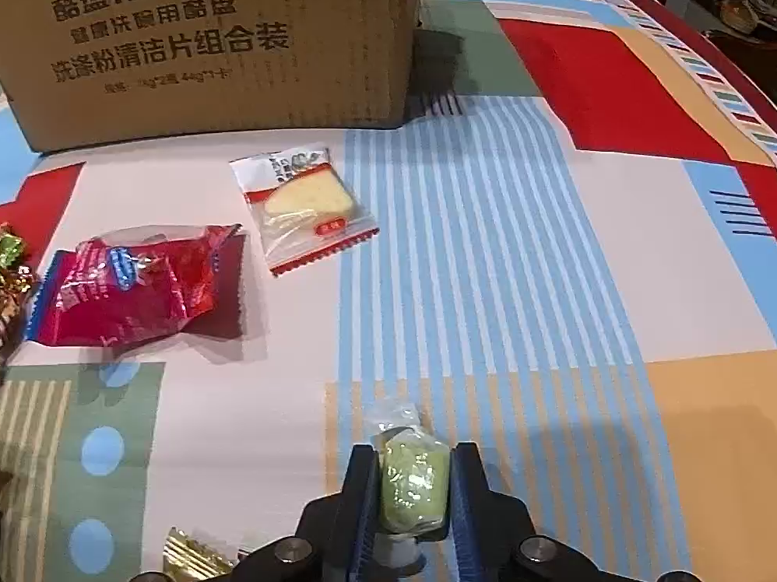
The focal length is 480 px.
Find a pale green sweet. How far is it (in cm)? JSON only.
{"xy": [412, 461], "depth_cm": 11.8}
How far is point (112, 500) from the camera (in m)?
0.118
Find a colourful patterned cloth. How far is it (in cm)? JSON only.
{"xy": [620, 279], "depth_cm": 16.6}
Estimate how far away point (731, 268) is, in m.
0.172
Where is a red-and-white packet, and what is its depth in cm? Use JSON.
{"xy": [304, 208], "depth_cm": 17.2}
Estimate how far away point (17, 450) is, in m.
0.123
